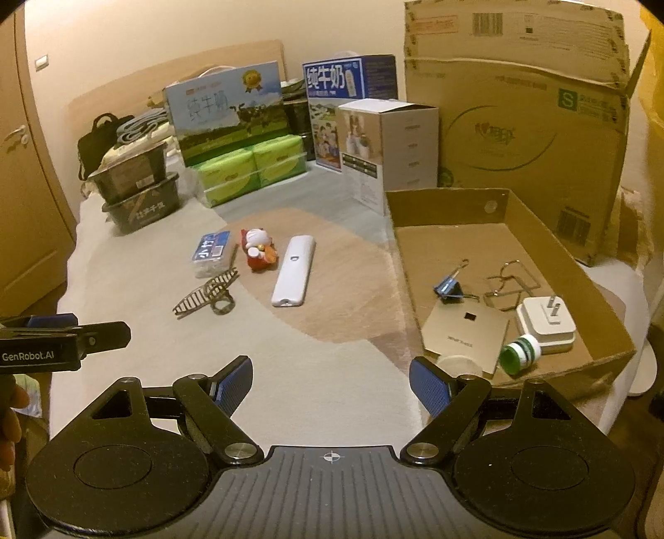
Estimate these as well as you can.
Depth ordering question: the green-capped bottle seen at column 519, row 355 in front of the blue label seen at column 212, row 254 relative to the camera? yep
Pick the farther one: the white remote seen at column 294, row 270 or the white plug adapter seen at column 546, row 321. white remote
How far off is the shallow cardboard tray seen at column 571, row 290 from the spot at column 217, row 121? Report lengths in inches. 28.5
Which is further into the scene, the spot at column 518, row 136 or the shallow cardboard tray seen at column 571, row 290? spot at column 518, row 136
The binder clip seen at column 450, row 287 vs the spot at column 217, row 121: is the first one farther from the camera? nope
From where this photo was taken, how far away is the spot at column 456, row 156? Report lengths in inches. 18.9
need distance the green-capped bottle seen at column 519, row 355 to the binder clip seen at column 450, row 287
Report lengths in inches. 4.3
Check which of the spot at column 581, row 346 and the spot at column 539, row 101 is farther from the camera. spot at column 539, row 101
